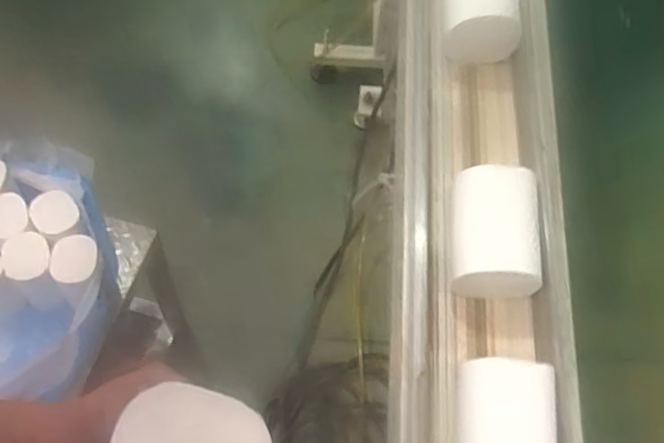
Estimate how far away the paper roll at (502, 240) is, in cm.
70.2
